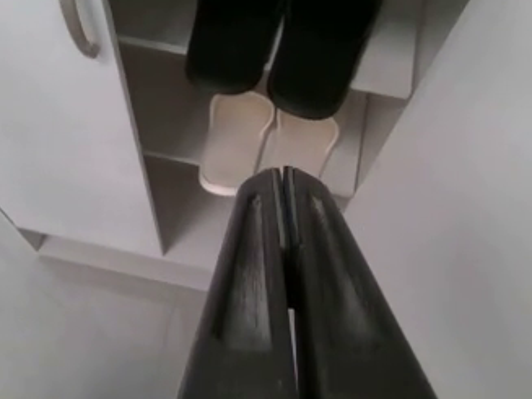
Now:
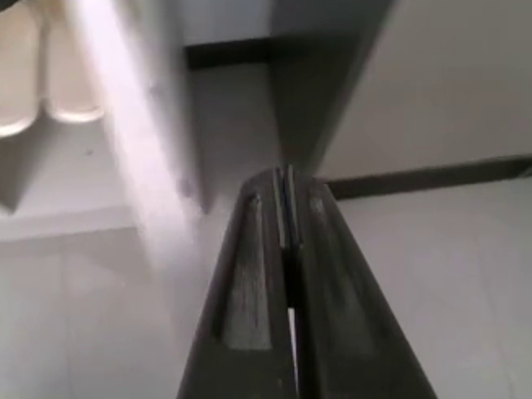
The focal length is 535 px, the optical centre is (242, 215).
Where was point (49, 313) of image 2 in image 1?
[142, 350]
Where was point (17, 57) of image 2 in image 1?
[247, 139]
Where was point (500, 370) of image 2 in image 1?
out of view
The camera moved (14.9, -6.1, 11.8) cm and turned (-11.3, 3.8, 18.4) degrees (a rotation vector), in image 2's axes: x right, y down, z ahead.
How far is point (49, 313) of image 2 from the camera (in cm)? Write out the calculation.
Match in image 1: (142, 350)
Lens distortion: small
Without the rotation = (142, 350) rotated by (11.3, -3.8, -18.4) degrees = (140, 274)
Shift in x = 140 − 49 = 91 px
Pixels from centre = 140 − 242 = -102 px
Depth = (focal length × move right − pixels from centre × move ahead) ÷ shift = (535 × 14.9 − (-102) × 11.8) ÷ 91 = (7971.5 − (-1203.6)) ÷ 91 = 9175.1 ÷ 91 = 100.8 cm
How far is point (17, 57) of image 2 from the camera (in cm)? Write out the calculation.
Match in image 1: (247, 139)
Lens distortion: small
Without the rotation = (247, 139) rotated by (11.3, -3.8, -18.4) degrees = (168, 36)
Shift in x = 168 − 17 = 151 px
Pixels from centre = 168 − 242 = -74 px
Depth = (focal length × move right − pixels from centre × move ahead) ÷ shift = (535 × 14.9 − (-74) × 11.8) ÷ 151 = (7971.5 − (-873.2)) ÷ 151 = 8844.7 ÷ 151 = 58.6 cm
